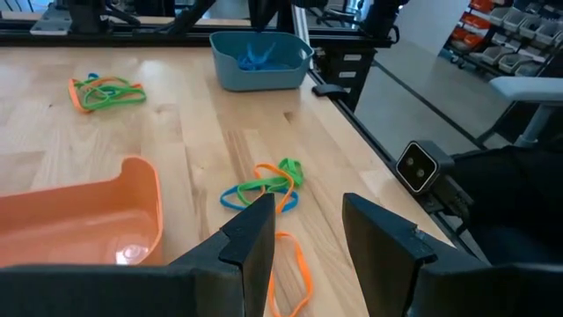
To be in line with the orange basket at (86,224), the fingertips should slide 0.18 meters to the left.
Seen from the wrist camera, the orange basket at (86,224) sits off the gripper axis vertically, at 0.07 meters down.
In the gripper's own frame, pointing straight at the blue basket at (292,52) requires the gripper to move up.
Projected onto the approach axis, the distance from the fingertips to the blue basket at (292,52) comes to 0.44 meters.
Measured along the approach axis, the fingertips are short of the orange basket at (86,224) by 0.11 meters.
